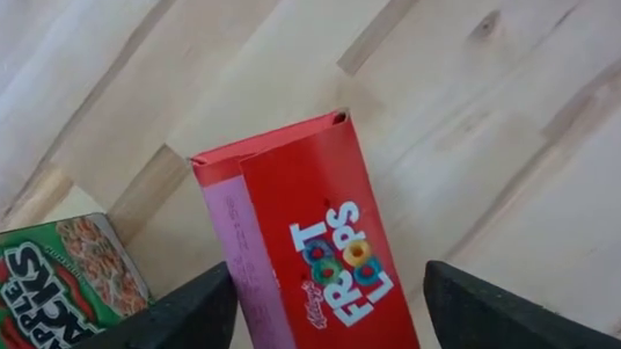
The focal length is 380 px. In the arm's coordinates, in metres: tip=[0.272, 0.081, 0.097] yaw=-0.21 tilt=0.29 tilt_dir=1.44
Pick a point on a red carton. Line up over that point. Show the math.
Red carton: at (313, 293)
Spot straight below the gripper: (333, 276)
Offset right in the image ≈ -0.006 m
Offset up in the image ≈ 0.000 m
Image right, in the arm's axes = (cos(yaw), sin(yaw)) = (cos(-0.21), sin(-0.21)) = (0.978, -0.208)
Image up, in the arm's axes = (-sin(yaw), cos(yaw)) = (0.208, 0.978)
Move = offset right · image right + offset up · image up = -0.006 · (0.978, -0.208) + 0.000 · (0.208, 0.978) = (-0.006, 0.001) m
Goal = tip + move = (0.272, 0.081) + (-0.006, 0.001) = (0.266, 0.082) m
Distance to move = √((-0.006)² + 0.001²) = 0.006 m
Lined up already (within 0.02 m)? 0.006 < 0.02, so yes
